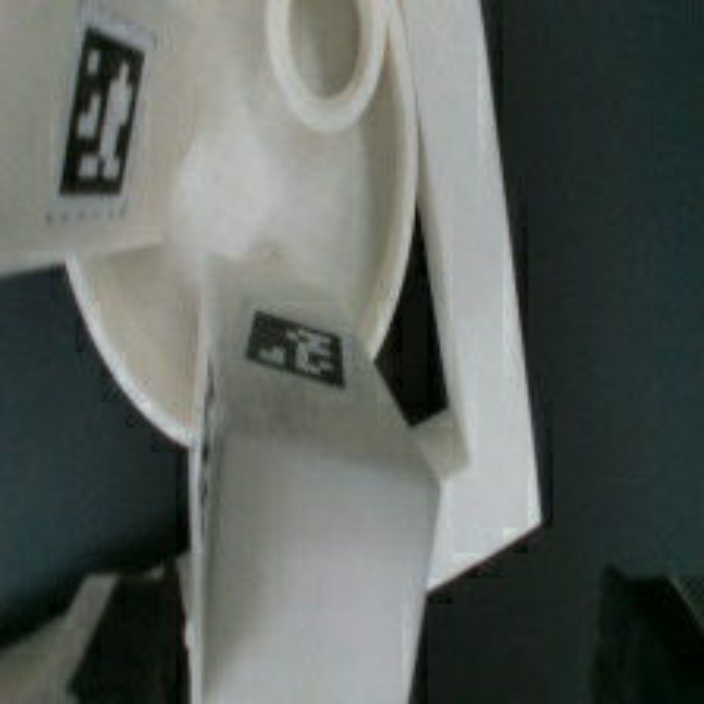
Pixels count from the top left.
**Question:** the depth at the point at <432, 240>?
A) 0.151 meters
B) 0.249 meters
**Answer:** A

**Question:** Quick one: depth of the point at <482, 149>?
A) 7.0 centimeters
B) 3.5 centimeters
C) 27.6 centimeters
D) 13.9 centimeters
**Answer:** D

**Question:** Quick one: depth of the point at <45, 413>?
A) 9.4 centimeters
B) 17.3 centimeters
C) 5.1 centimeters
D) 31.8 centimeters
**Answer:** B

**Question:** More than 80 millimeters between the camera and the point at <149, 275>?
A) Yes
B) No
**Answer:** A

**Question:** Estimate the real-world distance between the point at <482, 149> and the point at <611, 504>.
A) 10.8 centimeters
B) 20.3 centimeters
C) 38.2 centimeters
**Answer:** A

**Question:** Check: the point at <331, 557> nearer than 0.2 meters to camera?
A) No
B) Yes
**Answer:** B

